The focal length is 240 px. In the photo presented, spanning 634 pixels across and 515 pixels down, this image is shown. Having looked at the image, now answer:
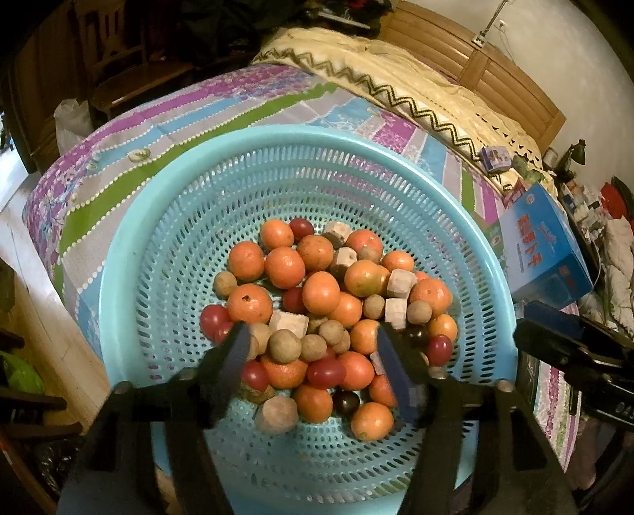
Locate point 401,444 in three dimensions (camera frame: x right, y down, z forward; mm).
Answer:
(73, 155, 158)

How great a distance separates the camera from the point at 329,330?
7.86 inches

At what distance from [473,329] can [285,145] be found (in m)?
0.276

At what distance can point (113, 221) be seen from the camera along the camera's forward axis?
214mm

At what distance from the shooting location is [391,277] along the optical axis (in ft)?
0.777

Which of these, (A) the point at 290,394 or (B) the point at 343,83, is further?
(B) the point at 343,83

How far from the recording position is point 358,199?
0.943 feet

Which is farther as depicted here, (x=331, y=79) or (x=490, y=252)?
(x=331, y=79)

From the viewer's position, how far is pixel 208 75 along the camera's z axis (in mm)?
739

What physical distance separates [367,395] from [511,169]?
877 millimetres

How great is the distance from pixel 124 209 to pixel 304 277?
238 mm

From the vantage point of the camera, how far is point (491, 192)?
0.563 meters

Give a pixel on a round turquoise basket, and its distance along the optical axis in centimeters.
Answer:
(167, 246), 15.9 centimeters

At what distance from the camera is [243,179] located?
0.726 ft

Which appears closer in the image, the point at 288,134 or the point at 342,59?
the point at 288,134

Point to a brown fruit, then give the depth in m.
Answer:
[277, 416], 0.160 m

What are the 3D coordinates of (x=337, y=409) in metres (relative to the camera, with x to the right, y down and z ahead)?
(0.019, 0.132, 0.192)

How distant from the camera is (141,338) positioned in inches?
4.31

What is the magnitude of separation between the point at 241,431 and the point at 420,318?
0.584 ft
